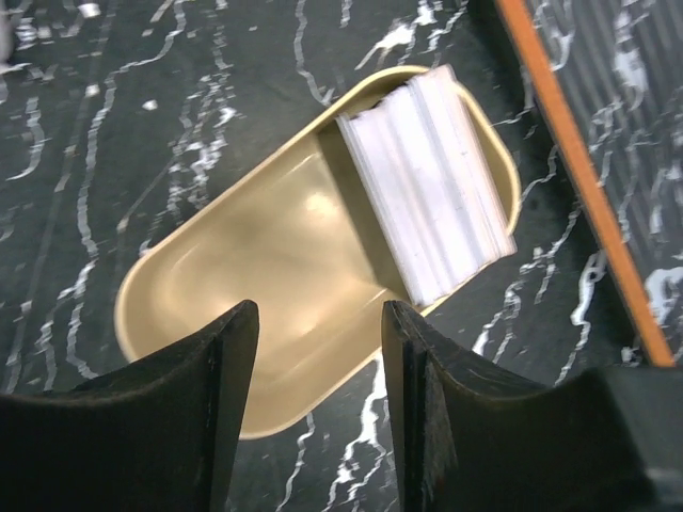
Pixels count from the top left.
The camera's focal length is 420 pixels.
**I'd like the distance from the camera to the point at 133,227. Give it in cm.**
21.2

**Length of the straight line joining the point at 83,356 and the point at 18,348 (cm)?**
3.1

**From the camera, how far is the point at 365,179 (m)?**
0.171

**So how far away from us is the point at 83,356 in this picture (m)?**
0.217

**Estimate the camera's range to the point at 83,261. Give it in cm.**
21.0

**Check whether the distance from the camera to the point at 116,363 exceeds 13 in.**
no

